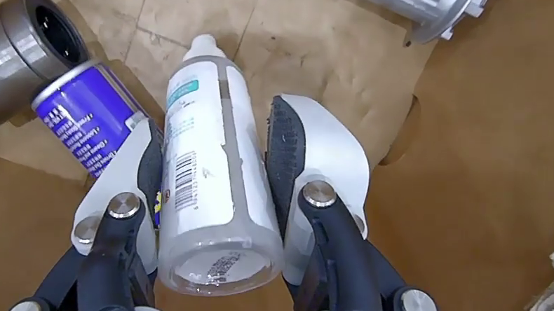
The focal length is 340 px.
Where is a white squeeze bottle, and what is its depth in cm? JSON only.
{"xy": [211, 203], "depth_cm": 9.4}
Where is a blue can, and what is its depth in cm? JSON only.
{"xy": [89, 108], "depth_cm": 16.5}
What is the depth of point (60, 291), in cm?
7.6
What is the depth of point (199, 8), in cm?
19.6
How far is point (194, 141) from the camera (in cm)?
10.8
